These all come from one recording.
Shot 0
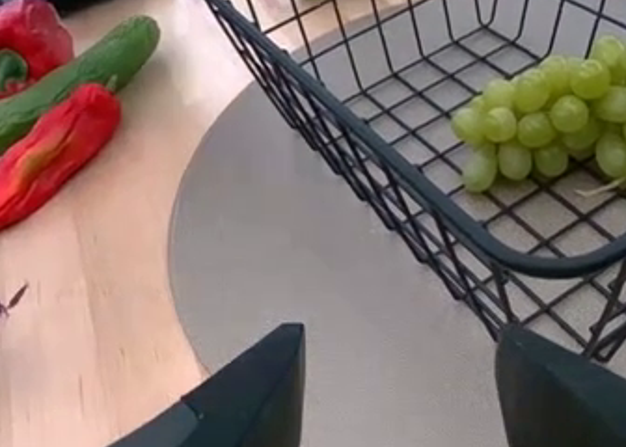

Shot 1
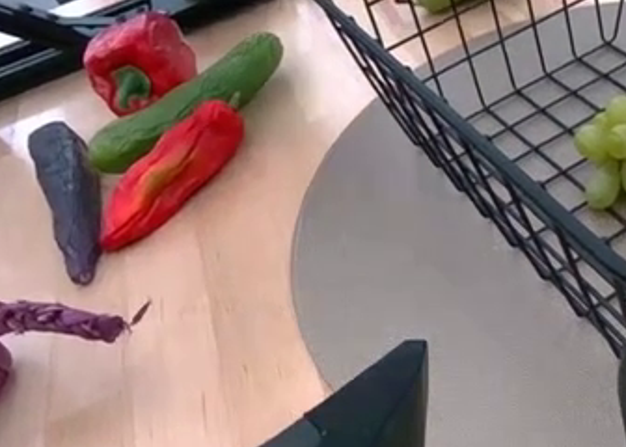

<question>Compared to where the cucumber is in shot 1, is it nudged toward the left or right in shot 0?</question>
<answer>left</answer>
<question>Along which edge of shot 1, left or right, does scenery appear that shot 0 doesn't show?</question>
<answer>left</answer>
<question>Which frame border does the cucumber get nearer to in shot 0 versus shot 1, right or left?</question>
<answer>left</answer>
